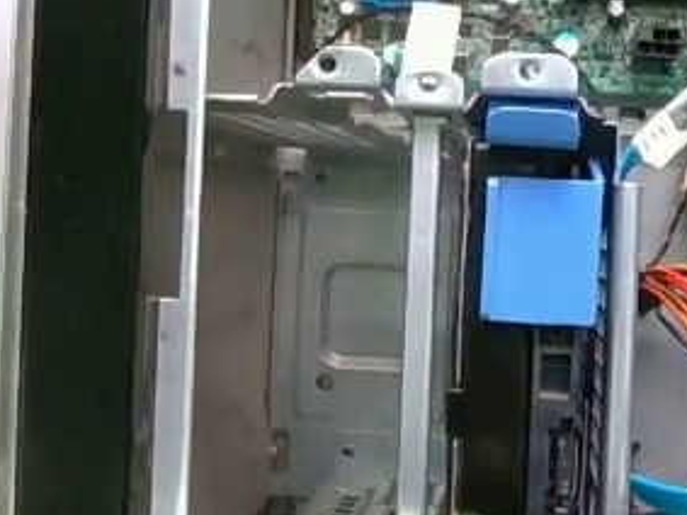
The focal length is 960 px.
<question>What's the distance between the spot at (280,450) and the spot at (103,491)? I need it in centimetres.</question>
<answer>17.0</answer>
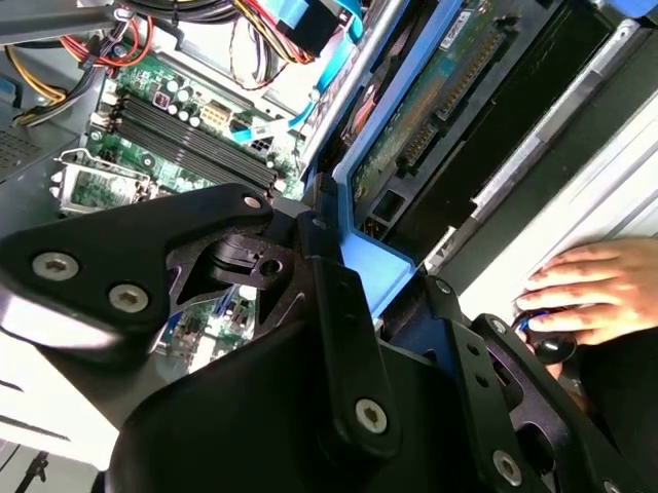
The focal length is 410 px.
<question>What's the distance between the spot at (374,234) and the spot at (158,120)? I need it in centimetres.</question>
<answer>24.8</answer>
